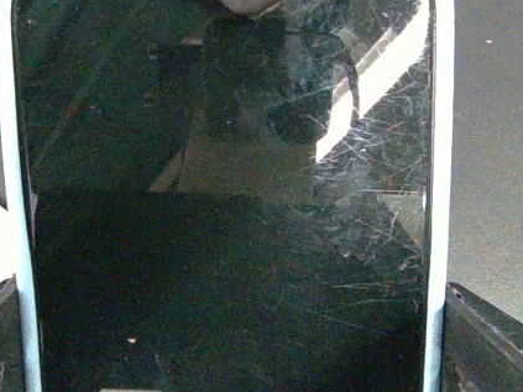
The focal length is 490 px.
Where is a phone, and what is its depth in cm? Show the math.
Pixel: (233, 176)
Edges: (6, 176), (449, 176)
Apparent size = 449 - 6 = 443 px
Real size ~ 7.3 cm
Distance from the camera = focal length * real size / apparent size = 490 * 7.3 / 443 = 8.1 cm
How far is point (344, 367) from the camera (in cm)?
8.3
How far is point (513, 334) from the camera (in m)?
0.069
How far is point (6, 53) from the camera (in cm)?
7.8
